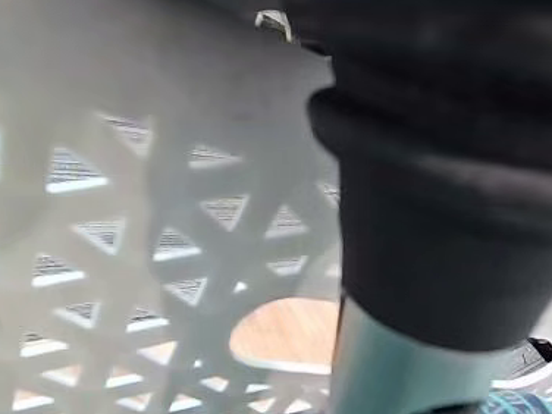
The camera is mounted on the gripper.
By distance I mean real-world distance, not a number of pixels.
Straight-line distance, point column 266, row 103 to point column 242, row 18: 15mm.
The z-distance from the camera to point column 242, row 18 is 75mm.
Checking point column 175, row 157 against point column 178, row 358, the one with less depth is point column 175, row 157.
From the lens, point column 179, row 0 is about 73mm away.
Point column 251, row 2 appears at a camera distance of 70mm.
Seen from the camera, point column 266, row 103 lies at a depth of 84mm.
